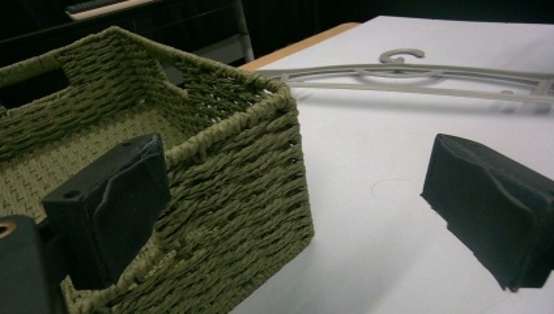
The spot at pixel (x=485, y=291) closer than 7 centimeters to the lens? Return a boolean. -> False
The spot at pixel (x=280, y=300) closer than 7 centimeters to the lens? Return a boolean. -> False
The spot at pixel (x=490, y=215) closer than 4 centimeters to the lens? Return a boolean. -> False
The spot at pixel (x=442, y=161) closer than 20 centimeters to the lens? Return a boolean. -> True
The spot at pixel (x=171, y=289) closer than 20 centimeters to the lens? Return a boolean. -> True
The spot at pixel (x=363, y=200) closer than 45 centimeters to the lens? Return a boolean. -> True
